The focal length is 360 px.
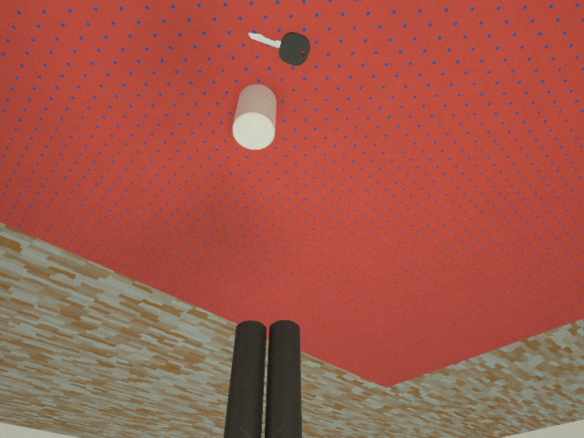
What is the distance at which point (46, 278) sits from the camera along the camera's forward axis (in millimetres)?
1835

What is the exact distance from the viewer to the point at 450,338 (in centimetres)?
73.8

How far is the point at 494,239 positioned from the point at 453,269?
0.080 m

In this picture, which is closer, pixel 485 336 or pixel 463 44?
pixel 463 44

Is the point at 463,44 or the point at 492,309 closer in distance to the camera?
the point at 463,44

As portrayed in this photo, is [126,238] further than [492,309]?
No

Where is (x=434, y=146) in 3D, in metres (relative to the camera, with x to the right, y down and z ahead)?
(0.163, -0.083, 0.416)

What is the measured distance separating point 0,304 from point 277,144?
2.308 metres

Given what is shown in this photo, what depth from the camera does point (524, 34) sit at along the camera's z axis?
0.332 m

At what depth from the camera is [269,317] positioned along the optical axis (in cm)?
67.5

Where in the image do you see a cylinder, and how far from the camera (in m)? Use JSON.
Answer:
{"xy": [255, 117], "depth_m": 0.323}

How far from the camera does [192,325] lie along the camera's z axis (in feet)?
7.108

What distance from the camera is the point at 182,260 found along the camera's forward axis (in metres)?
0.558

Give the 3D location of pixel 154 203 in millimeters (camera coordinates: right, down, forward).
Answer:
(-179, -21, 474)

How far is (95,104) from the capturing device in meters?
0.378

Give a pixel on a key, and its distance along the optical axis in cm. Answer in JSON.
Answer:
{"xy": [287, 46], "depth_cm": 33.5}

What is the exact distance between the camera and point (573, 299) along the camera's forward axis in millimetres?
640

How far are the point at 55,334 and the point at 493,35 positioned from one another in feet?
8.729

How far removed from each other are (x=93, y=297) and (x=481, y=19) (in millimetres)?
2137
